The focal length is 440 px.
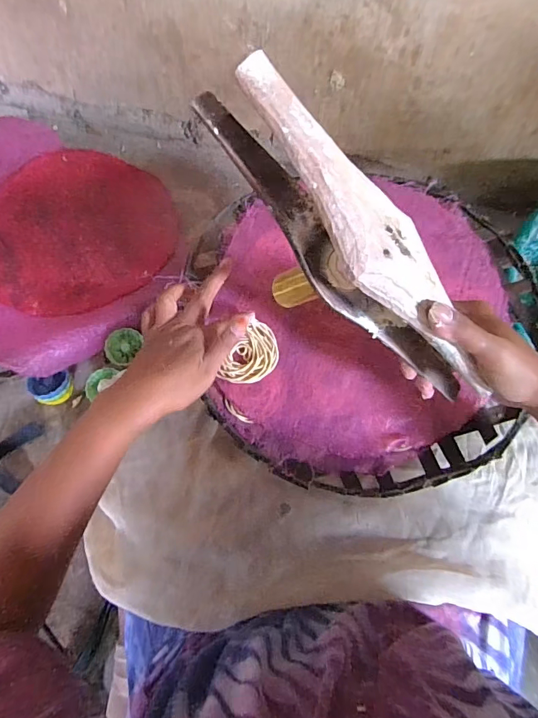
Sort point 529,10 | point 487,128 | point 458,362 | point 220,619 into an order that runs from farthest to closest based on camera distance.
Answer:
point 487,128 → point 529,10 → point 220,619 → point 458,362

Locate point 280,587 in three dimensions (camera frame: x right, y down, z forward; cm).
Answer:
(1.1, 22.9, 43.9)

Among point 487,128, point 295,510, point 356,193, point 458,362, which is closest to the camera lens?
point 356,193

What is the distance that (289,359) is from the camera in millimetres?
476

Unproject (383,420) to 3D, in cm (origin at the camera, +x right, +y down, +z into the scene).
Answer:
(11.9, 6.4, 45.4)

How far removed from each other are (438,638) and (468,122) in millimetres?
759

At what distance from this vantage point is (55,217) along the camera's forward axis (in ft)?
2.672

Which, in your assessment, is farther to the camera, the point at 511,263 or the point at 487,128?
the point at 487,128

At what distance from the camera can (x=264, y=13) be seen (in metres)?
0.651

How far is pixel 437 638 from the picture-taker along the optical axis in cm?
38.3

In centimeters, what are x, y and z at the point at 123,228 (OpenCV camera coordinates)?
(-26.9, -24.1, 81.2)

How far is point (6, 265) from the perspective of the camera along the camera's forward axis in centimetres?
77.9

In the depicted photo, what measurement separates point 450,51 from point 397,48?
7.8cm

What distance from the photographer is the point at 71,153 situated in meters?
0.876

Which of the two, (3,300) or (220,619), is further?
(3,300)

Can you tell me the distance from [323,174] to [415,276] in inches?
3.81

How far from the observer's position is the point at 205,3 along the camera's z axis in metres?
0.660

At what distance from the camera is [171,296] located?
0.435 metres

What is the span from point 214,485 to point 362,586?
183 mm

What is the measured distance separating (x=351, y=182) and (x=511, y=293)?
0.320 metres

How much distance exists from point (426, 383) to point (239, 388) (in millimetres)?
186

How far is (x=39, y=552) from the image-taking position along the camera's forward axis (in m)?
0.343
